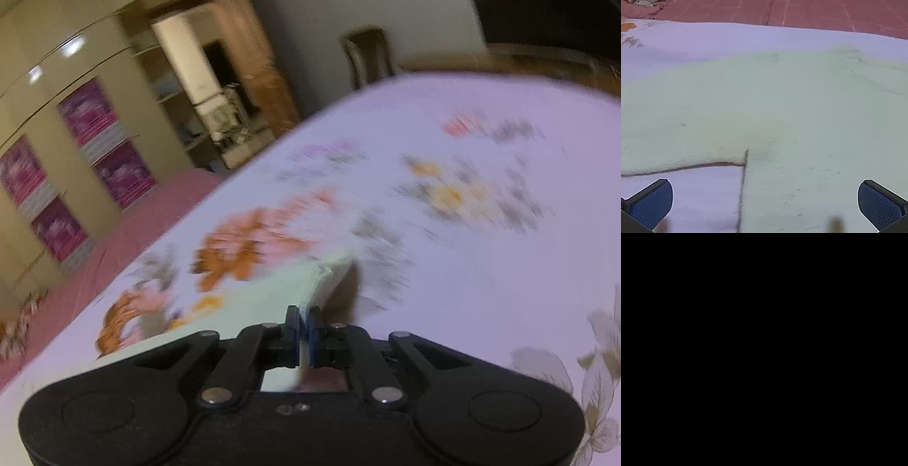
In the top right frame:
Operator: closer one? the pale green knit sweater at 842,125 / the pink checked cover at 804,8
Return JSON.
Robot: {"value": "pale green knit sweater"}
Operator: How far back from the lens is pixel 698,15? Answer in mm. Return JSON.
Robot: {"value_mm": 1344}
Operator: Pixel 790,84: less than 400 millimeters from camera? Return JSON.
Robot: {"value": true}
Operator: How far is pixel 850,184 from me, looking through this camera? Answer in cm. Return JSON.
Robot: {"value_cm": 18.5}
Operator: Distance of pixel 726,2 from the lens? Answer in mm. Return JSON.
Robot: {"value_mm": 1540}
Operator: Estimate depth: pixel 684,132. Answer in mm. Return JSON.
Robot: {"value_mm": 219}
